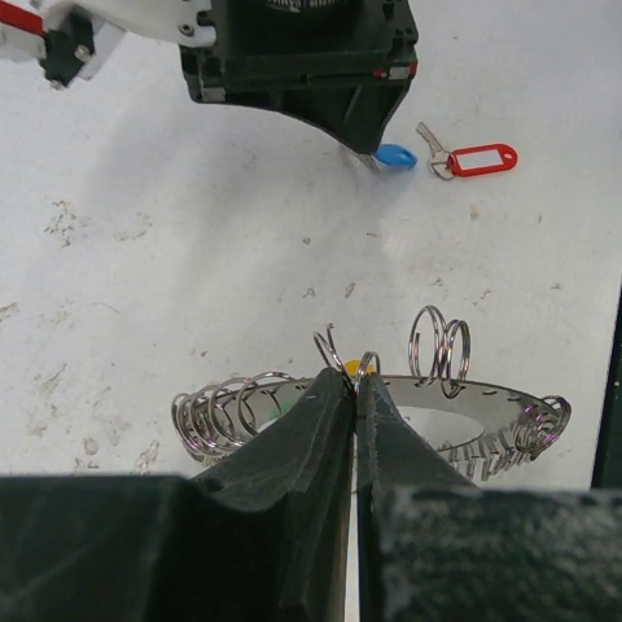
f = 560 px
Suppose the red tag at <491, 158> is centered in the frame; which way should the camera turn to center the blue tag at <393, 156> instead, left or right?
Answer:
Left.
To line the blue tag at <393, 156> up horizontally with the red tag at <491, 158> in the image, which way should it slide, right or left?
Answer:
Right.
